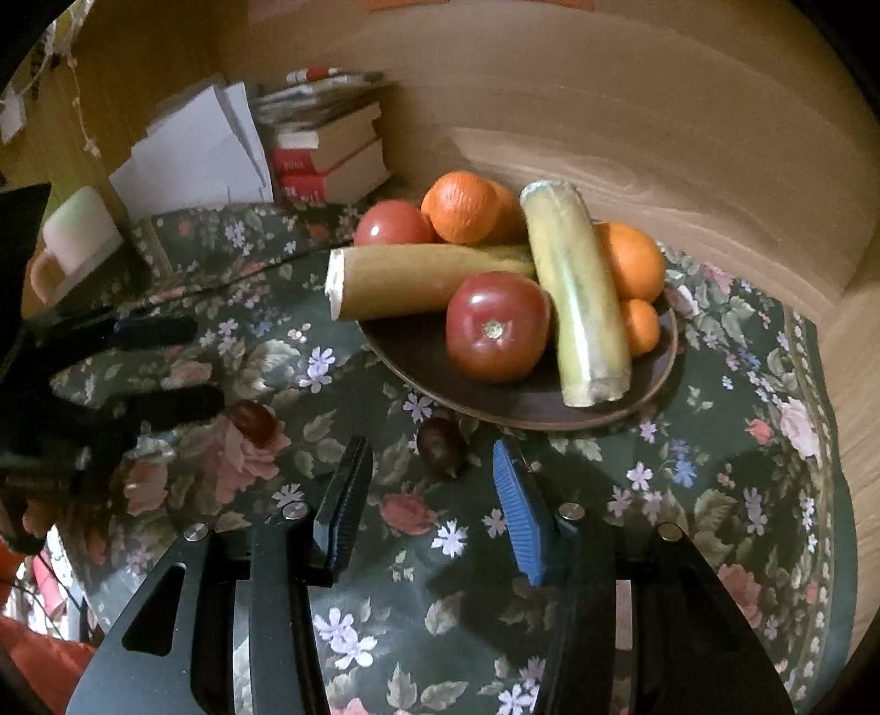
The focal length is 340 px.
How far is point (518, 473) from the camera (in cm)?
9.3
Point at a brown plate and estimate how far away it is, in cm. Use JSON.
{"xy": [523, 410], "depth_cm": 13.9}
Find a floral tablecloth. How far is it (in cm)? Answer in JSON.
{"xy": [688, 495], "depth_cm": 12.2}
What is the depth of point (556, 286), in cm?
13.8
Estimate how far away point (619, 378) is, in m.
0.120
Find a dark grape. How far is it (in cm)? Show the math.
Position in the image: (441, 444)
Opposite edges: (418, 432), (465, 459)
Span in the image = √((465 − 418)² + (459 − 432)²) = 54 px
True span ≈ 2.4 cm
Depth = focal length × true span / span in the image = 340 × 2.4 / 54 = 15.1 cm
